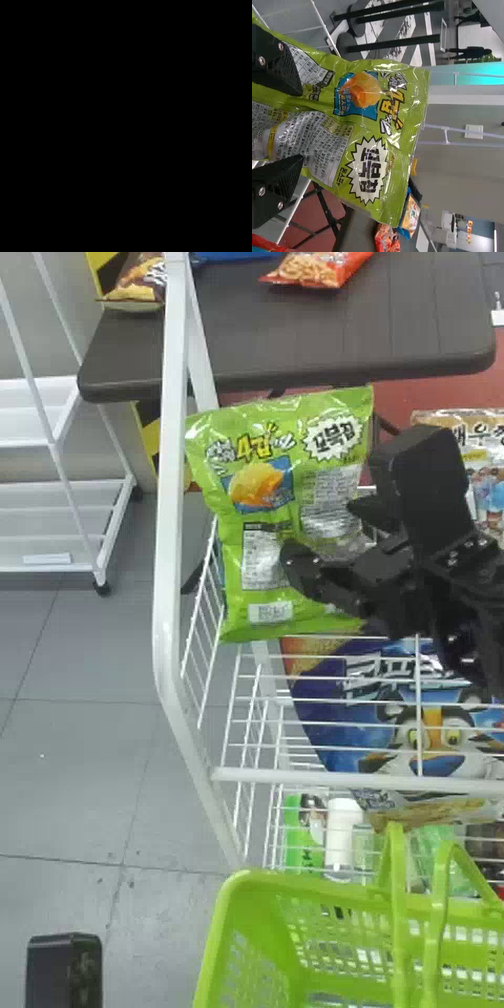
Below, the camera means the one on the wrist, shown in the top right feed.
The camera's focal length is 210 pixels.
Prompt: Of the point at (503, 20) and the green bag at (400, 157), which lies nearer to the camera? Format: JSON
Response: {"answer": "point at (503, 20)"}

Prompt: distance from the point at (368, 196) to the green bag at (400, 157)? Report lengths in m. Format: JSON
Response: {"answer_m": 0.05}

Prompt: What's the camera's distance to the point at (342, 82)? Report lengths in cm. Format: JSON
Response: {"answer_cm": 19}

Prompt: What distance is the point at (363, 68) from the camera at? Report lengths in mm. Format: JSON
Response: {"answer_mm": 201}

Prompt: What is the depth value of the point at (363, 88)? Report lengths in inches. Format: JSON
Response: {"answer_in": 7}

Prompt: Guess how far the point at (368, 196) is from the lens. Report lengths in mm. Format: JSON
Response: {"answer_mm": 159}

